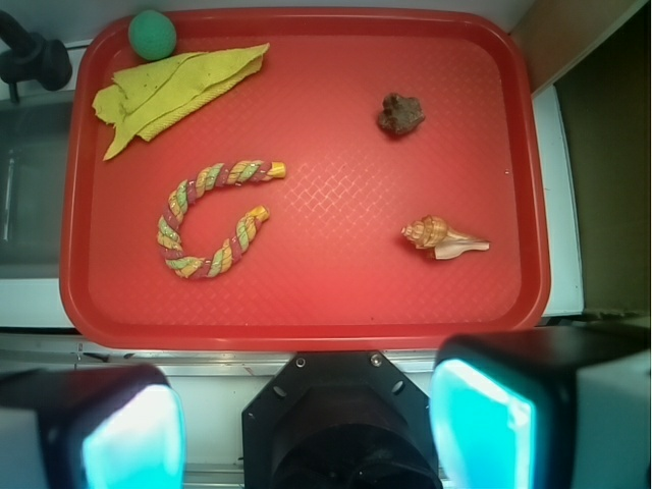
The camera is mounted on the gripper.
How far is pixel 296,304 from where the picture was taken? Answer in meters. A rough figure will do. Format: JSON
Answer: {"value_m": 0.28}
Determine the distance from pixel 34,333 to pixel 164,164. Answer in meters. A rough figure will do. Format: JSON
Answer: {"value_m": 0.19}
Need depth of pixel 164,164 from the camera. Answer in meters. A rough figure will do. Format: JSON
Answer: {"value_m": 0.29}
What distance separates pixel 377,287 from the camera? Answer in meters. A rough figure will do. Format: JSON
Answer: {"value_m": 0.28}
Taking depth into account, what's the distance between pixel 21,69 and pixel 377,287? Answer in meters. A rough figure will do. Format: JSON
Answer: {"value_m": 0.36}
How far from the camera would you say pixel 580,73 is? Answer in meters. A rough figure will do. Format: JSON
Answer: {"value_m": 0.28}
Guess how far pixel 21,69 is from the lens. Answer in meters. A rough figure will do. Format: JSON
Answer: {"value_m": 0.26}
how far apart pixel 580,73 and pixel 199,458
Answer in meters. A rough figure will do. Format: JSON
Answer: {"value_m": 0.48}
